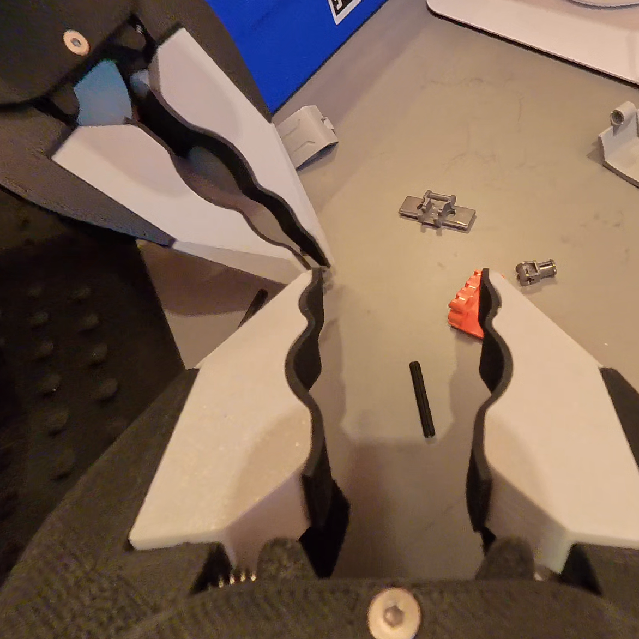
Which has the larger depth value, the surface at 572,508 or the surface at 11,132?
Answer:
the surface at 11,132
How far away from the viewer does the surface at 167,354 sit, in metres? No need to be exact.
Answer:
0.23 meters
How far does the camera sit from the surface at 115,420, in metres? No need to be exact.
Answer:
0.20 meters
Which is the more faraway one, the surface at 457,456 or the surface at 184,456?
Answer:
the surface at 457,456
